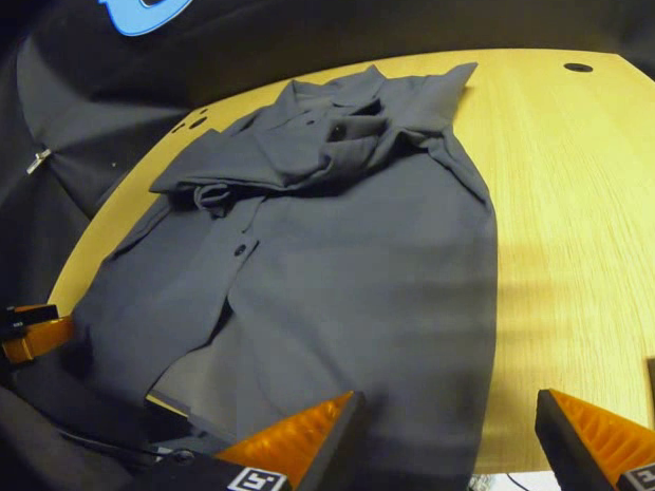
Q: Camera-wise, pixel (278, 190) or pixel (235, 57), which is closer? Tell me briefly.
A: Pixel (278, 190) is closer to the camera.
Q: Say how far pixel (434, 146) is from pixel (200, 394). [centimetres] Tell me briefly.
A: Looks like 34.5 cm.
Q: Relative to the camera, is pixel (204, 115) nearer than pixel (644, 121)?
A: no
